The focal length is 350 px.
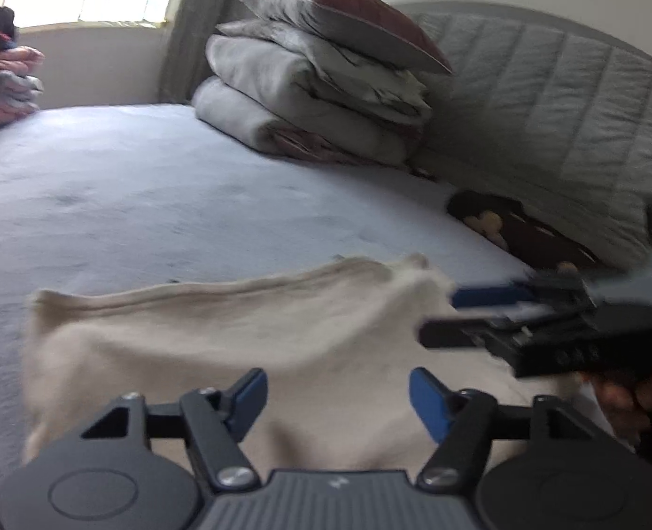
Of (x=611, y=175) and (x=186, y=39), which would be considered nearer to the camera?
(x=611, y=175)

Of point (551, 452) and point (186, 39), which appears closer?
point (551, 452)

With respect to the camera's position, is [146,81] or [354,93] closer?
[354,93]

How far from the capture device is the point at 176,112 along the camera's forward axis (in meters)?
1.097

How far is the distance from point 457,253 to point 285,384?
365 millimetres

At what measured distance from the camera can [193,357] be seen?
0.561ft

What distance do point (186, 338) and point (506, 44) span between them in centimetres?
109.6

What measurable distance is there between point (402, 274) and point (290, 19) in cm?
73.3

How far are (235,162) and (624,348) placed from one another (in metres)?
0.631

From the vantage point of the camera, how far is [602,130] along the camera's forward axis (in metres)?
0.590

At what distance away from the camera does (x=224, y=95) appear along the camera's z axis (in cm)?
86.7

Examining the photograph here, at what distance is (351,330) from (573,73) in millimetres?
928

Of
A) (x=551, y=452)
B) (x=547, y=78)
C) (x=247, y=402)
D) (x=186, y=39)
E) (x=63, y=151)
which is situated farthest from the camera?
(x=186, y=39)

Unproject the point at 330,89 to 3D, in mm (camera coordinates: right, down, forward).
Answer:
(8, -381, 695)

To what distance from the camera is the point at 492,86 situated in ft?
2.673

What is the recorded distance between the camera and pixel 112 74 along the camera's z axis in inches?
68.07

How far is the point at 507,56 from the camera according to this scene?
781 millimetres

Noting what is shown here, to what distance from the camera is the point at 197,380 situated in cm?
16.1

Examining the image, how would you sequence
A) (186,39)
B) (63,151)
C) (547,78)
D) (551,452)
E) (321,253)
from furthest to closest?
(186,39) → (547,78) → (63,151) → (321,253) → (551,452)

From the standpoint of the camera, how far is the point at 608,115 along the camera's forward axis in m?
0.578

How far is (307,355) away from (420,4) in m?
1.383

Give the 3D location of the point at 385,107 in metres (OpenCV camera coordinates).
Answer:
(0.142, -0.389, 0.797)

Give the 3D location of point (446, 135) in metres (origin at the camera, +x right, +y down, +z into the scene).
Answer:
(0.343, -0.379, 0.927)
